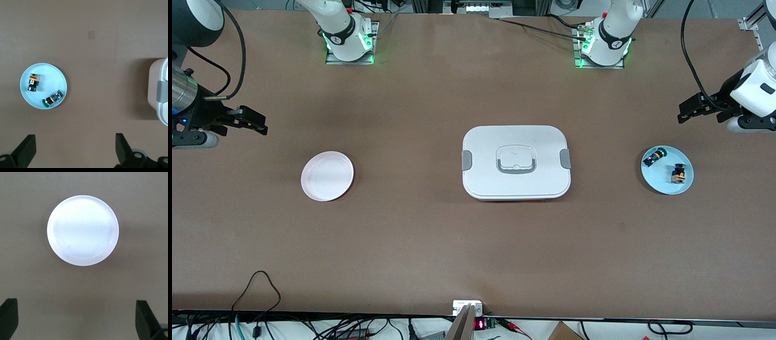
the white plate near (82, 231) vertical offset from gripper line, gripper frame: 0.018m up
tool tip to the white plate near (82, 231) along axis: 0.376m
